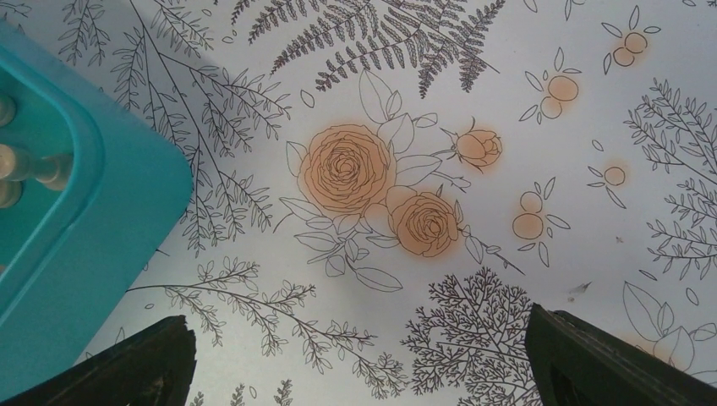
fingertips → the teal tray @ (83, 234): 9.2 cm
